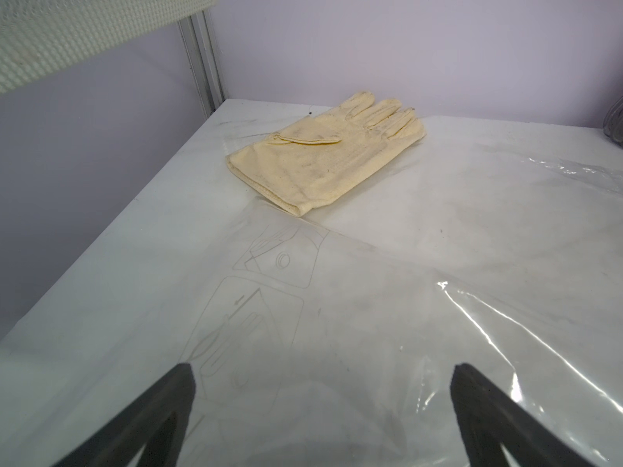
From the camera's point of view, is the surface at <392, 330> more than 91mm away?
yep

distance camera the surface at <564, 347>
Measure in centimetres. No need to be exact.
16

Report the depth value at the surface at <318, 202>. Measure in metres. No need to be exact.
0.24

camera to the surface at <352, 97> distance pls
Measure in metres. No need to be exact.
0.39

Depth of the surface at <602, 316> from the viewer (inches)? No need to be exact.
7

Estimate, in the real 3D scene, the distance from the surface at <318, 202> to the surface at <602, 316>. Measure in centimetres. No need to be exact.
22

